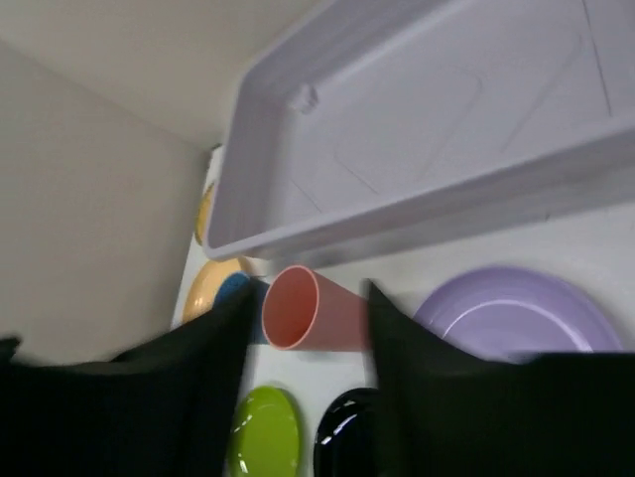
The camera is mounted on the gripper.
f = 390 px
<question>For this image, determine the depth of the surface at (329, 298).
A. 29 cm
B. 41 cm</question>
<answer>B</answer>
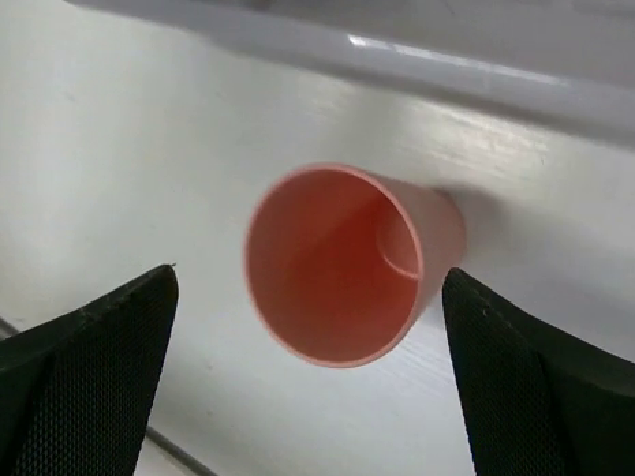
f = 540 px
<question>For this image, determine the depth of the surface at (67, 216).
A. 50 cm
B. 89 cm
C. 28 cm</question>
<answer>A</answer>
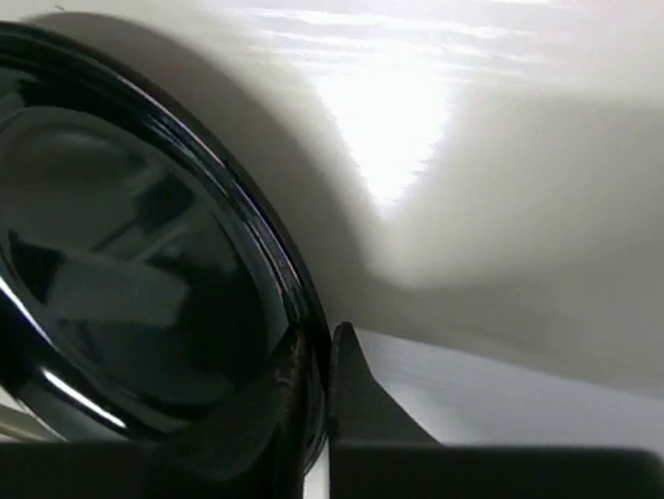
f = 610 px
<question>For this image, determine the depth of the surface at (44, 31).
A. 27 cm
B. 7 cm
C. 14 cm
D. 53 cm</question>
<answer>C</answer>
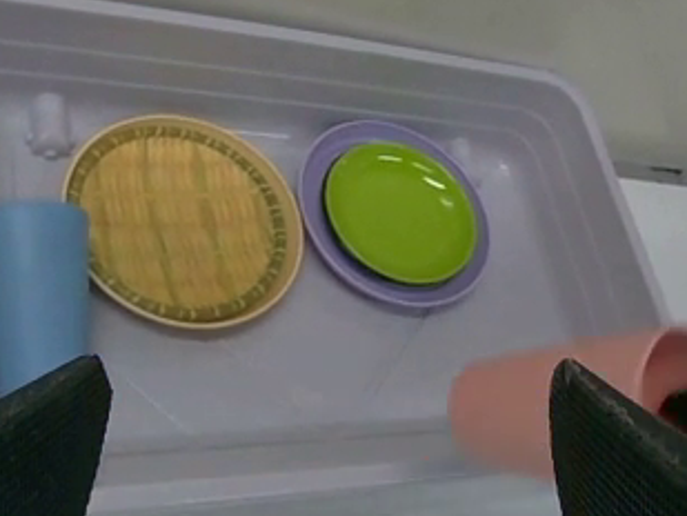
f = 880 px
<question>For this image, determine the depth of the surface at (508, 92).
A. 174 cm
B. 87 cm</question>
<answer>B</answer>
